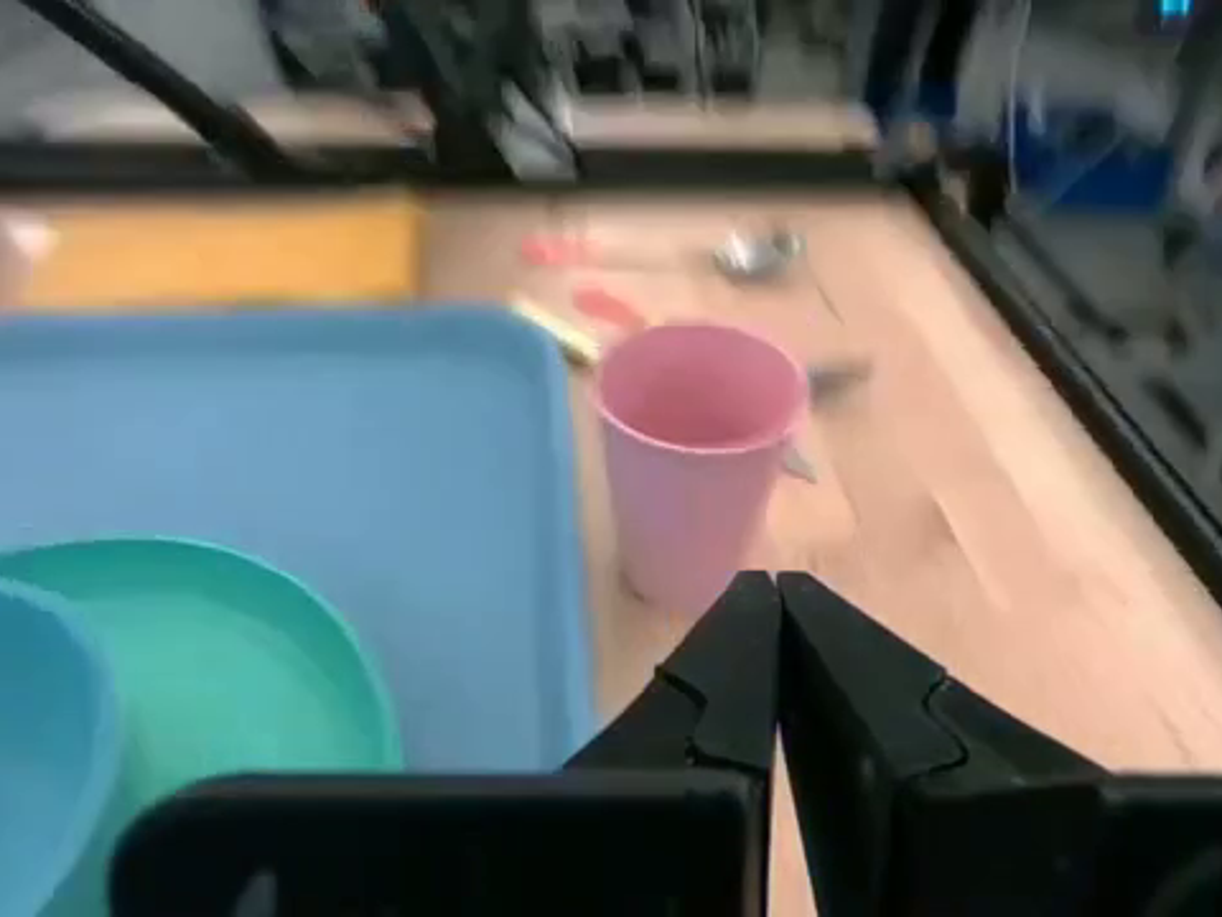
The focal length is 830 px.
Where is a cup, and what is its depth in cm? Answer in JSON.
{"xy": [698, 459], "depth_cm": 28.3}
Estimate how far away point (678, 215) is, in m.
0.64
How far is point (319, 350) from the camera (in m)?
0.47
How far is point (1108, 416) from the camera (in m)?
0.46
